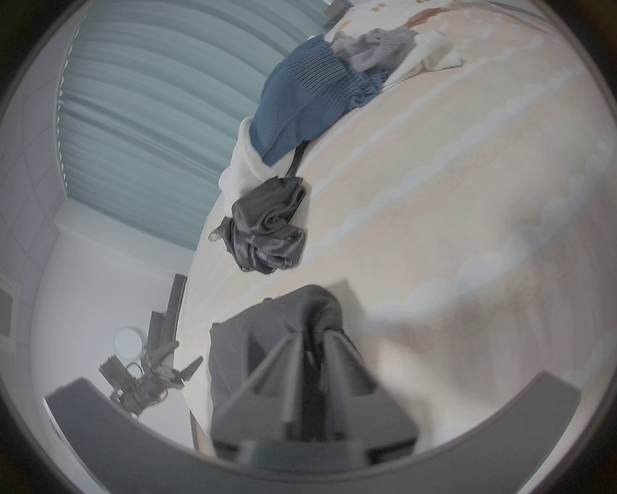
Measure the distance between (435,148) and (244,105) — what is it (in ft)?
4.928

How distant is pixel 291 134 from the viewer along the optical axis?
0.734 ft

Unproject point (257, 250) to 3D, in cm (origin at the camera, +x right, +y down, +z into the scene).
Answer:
(-5.9, 0.4, 18.9)

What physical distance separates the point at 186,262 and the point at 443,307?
3055mm

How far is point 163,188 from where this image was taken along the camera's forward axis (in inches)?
57.47

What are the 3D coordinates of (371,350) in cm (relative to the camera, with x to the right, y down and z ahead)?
(3.9, 6.4, 9.0)

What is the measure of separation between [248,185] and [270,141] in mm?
72

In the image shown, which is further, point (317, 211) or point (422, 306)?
point (317, 211)

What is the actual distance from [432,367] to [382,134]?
0.195m

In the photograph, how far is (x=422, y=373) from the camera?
0.210ft

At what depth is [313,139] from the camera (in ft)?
0.843

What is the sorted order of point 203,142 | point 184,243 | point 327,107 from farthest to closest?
1. point 184,243
2. point 203,142
3. point 327,107

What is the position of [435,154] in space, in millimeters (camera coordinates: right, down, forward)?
(94, -68, 94)

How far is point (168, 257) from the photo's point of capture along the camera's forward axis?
213.9 cm

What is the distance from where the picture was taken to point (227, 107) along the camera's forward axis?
0.992 m

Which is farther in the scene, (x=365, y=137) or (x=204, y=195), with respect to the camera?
(x=204, y=195)

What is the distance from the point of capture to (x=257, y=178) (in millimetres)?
235

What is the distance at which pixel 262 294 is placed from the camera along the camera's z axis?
0.207 meters

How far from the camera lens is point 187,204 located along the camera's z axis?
5.629 ft

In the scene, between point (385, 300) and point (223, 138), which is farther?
point (223, 138)

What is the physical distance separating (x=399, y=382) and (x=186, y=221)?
2.543 m

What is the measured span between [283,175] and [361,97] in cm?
16.9

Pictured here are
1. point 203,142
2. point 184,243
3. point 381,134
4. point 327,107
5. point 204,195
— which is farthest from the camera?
point 184,243
